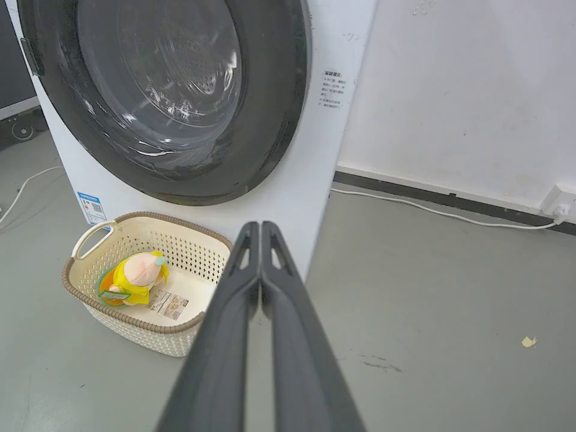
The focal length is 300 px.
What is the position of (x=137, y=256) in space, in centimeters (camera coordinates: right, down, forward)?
(-29.7, 8.0, 55.3)

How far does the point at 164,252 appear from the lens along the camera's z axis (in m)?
0.684

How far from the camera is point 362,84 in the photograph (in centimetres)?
88.8

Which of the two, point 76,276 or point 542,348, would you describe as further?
point 542,348

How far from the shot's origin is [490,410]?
56.8 cm

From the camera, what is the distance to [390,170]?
1.027 metres

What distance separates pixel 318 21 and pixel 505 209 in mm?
947

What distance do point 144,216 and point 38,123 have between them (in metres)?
1.092

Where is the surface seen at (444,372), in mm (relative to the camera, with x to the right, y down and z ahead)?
(310, 311, 615)

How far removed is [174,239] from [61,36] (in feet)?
1.415

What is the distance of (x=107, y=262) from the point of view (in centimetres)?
59.8

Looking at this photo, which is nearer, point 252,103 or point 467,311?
point 252,103

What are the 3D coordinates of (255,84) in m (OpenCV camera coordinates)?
(-0.044, -0.178, 0.393)

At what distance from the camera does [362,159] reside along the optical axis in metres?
1.027

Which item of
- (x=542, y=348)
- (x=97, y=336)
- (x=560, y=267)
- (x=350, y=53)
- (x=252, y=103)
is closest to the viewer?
(x=350, y=53)

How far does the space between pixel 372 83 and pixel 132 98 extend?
663 mm

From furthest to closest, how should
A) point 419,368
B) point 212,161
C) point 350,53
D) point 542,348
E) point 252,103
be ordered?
point 542,348, point 419,368, point 212,161, point 252,103, point 350,53

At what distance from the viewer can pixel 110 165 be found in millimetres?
539

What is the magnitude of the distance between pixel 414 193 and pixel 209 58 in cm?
83.5

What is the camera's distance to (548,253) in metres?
0.928

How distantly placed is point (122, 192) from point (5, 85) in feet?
2.863

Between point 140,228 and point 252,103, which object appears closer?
point 252,103

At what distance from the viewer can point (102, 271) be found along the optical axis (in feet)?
1.929
